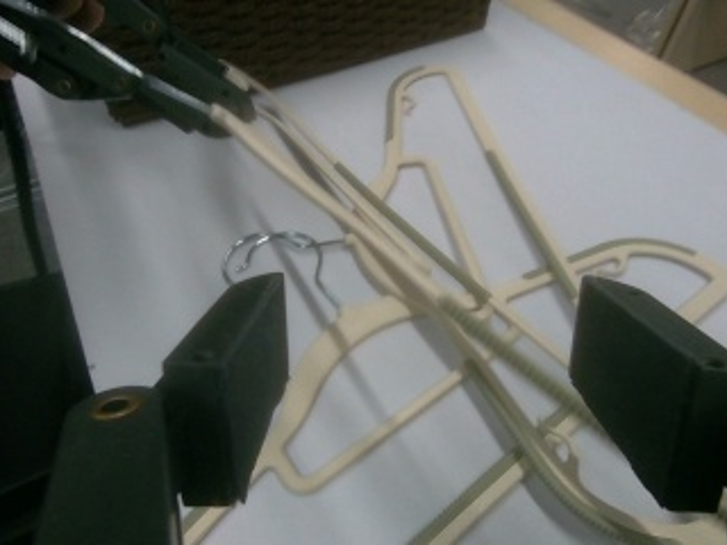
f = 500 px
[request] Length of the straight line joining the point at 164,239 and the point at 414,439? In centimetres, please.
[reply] 20.4 centimetres
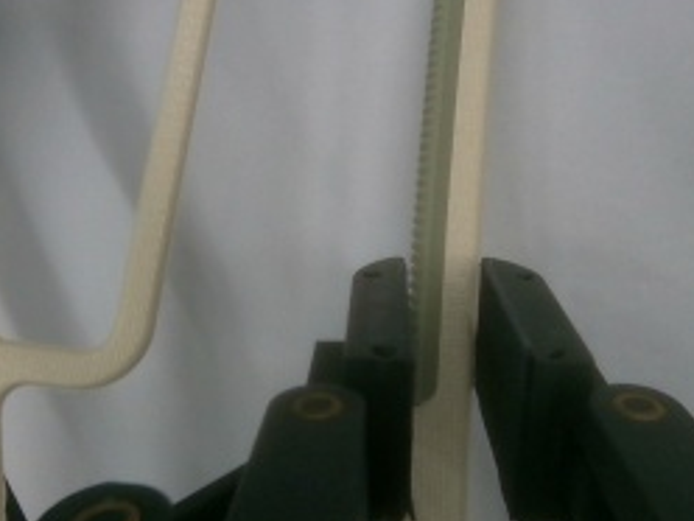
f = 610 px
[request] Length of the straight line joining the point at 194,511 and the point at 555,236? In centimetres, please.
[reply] 9.6 centimetres
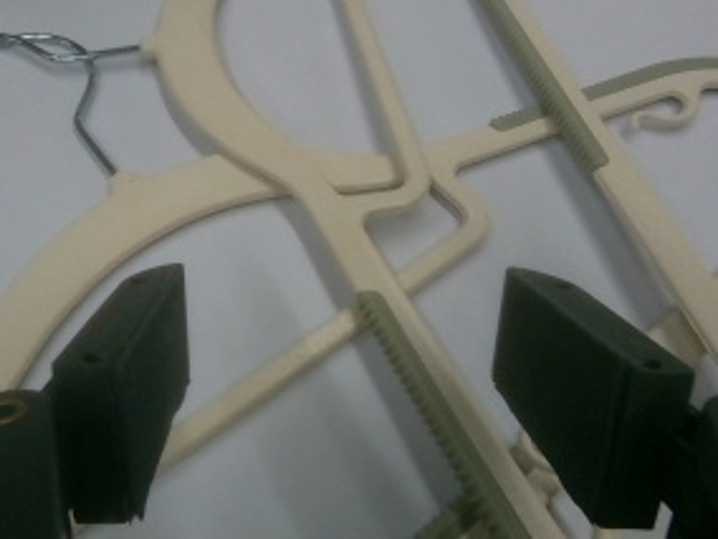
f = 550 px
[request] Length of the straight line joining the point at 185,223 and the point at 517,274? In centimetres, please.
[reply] 9.0 centimetres
